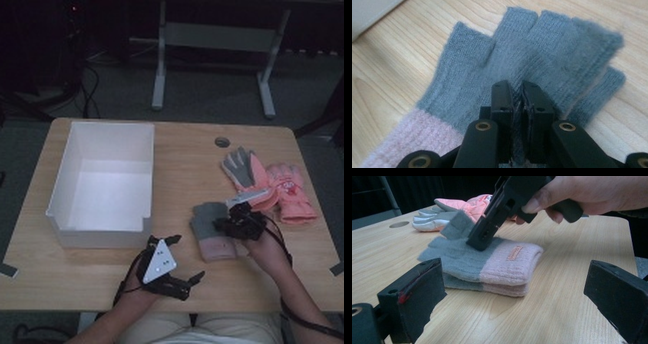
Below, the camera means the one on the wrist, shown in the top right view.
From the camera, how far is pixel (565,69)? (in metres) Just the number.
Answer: 0.104
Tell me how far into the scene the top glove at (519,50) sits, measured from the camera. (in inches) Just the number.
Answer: 4.1
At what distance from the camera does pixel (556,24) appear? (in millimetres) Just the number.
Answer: 116
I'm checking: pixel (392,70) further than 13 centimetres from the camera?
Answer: Yes.
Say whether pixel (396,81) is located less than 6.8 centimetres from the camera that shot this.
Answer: No.
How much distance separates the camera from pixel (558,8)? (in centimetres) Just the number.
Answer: 17.6
